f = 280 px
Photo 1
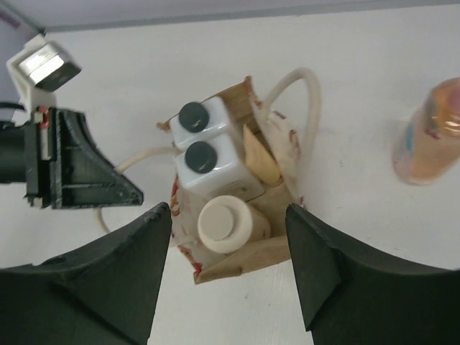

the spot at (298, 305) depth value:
0.400 m
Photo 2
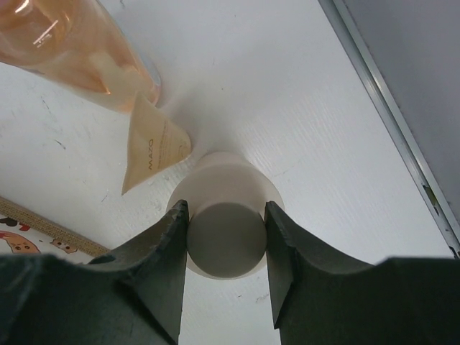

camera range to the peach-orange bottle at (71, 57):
0.128 m
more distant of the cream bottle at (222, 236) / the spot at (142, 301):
the cream bottle at (222, 236)
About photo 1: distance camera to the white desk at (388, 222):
0.391 m
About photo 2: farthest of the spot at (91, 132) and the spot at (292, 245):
the spot at (91, 132)
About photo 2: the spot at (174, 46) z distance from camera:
0.272 m
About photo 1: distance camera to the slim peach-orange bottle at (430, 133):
0.271 m
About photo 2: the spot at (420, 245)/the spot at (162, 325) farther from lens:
the spot at (420, 245)
